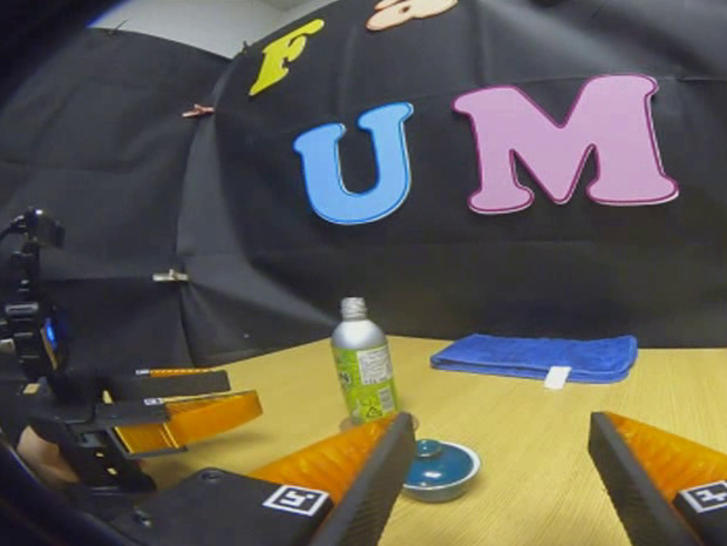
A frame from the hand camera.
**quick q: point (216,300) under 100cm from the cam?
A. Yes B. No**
A

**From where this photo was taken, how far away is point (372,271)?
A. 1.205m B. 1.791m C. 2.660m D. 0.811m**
D

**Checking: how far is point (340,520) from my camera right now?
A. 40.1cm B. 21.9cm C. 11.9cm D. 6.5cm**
D

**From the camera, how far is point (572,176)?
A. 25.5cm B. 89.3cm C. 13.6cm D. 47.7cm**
D

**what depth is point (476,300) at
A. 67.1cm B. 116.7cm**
A

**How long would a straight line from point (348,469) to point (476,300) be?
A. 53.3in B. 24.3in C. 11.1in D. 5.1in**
B

